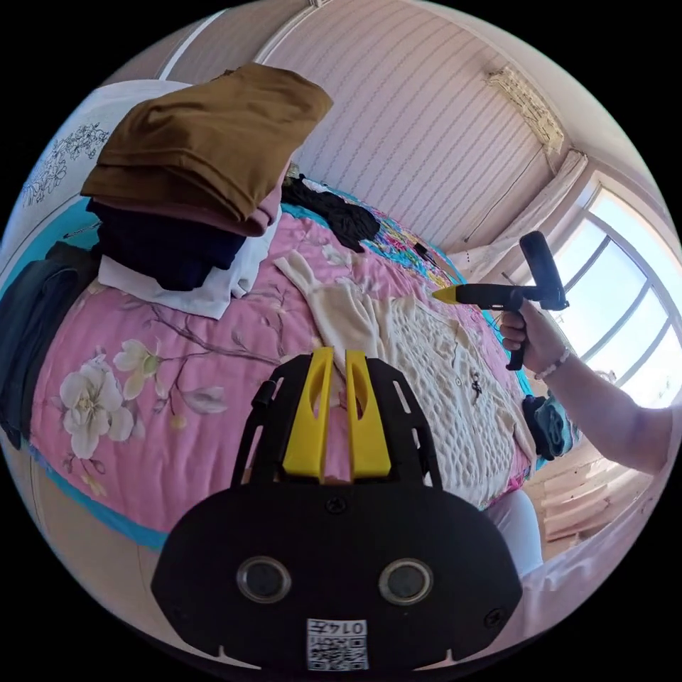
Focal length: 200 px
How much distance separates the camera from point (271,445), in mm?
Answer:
65 mm.
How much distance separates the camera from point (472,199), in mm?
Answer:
1480 mm.
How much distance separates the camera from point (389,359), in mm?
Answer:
421 mm.
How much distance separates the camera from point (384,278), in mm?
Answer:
666 mm.
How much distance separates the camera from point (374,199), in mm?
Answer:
1608 mm.
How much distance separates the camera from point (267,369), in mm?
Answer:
279 mm.
